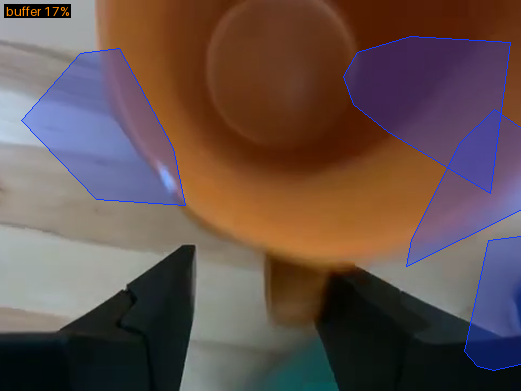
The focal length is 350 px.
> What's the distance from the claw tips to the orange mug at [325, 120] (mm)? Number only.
76
